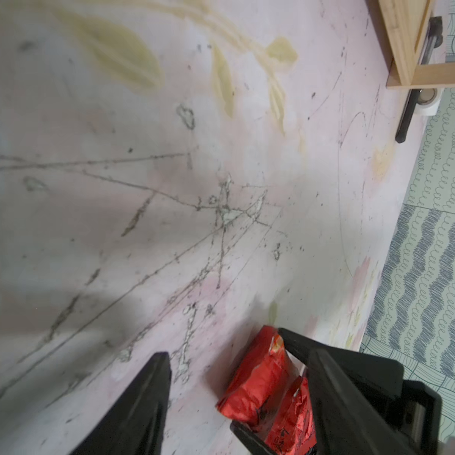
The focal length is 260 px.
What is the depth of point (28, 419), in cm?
7.9
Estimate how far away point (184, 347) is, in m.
0.128
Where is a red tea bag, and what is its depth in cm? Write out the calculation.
Pixel: (262, 376)
Edges: (239, 366), (284, 391)
Apparent span = √((284 - 239)² + (391 - 366)²) = 51 px
Actual span ≈ 3.3 cm
Distance from the camera = focal length · actual span / apparent span = 260 · 3.3 / 51 = 16.8 cm
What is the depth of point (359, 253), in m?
0.385
